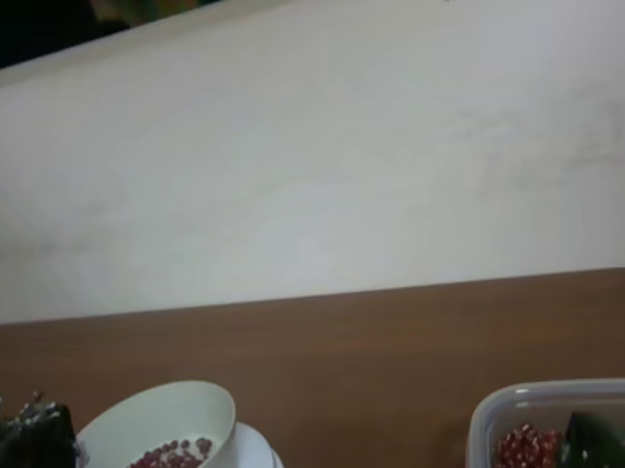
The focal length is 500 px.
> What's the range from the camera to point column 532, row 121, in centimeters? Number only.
55.2
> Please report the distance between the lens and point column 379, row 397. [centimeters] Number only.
45.3
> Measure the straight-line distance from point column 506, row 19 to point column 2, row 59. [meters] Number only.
0.677
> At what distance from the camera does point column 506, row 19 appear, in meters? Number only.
0.526
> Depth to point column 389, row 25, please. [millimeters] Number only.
560
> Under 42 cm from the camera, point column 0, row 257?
No.
